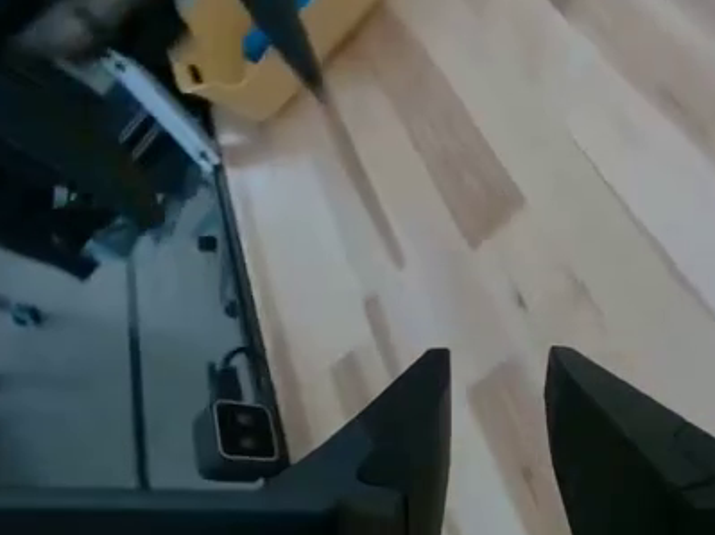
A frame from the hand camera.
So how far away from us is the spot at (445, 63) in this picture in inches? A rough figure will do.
About 17 inches.

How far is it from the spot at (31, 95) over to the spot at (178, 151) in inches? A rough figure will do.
About 21 inches.

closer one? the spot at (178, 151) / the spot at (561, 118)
The spot at (561, 118).

